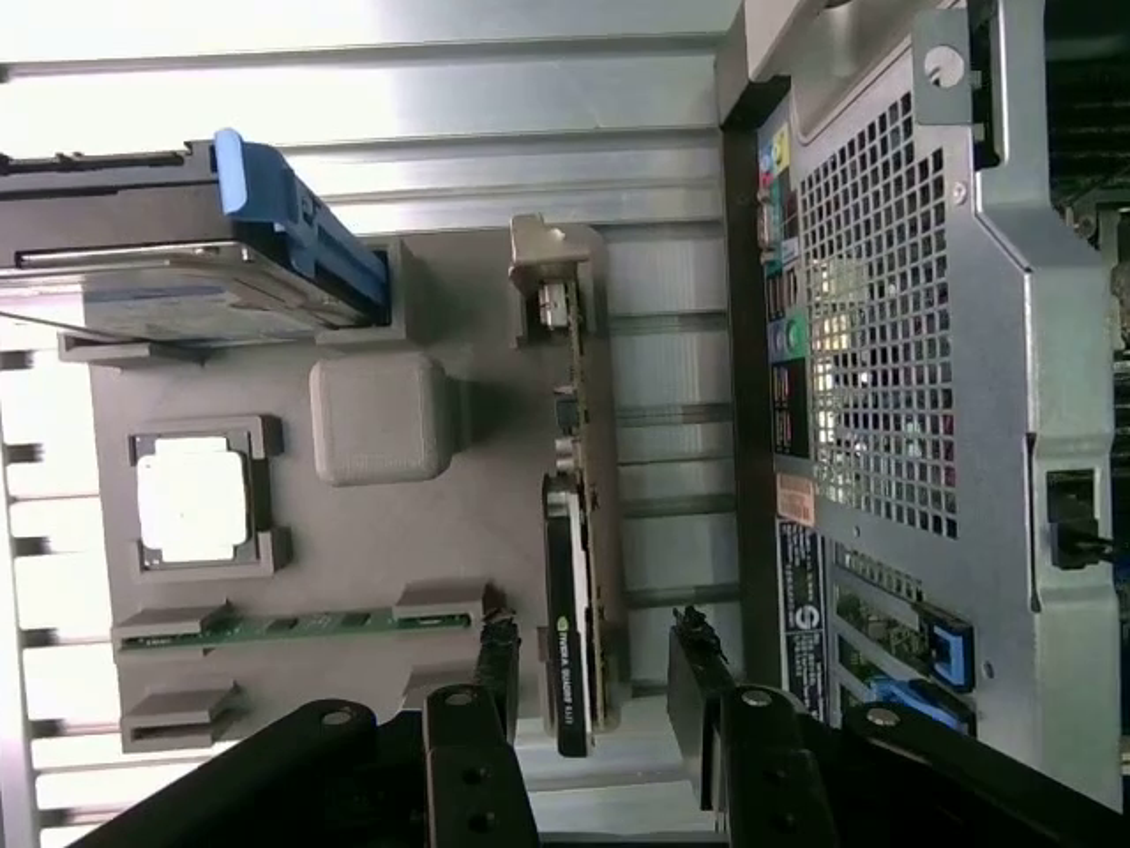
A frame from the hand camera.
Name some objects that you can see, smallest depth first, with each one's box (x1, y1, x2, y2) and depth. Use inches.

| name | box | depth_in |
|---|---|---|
| gray plastic block | [311, 352, 456, 486] | 6.1 |
| gray plastic block | [58, 332, 210, 369] | 10.0 |
| gray plastic block | [314, 238, 422, 352] | 10.2 |
| gray plastic block | [111, 604, 231, 643] | 10.6 |
| gray plastic block | [120, 684, 237, 753] | 10.7 |
| green RAM stick | [120, 608, 471, 652] | 11.0 |
| gray plastic block | [394, 579, 487, 629] | 11.2 |
| gray plastic block | [401, 662, 475, 710] | 11.3 |

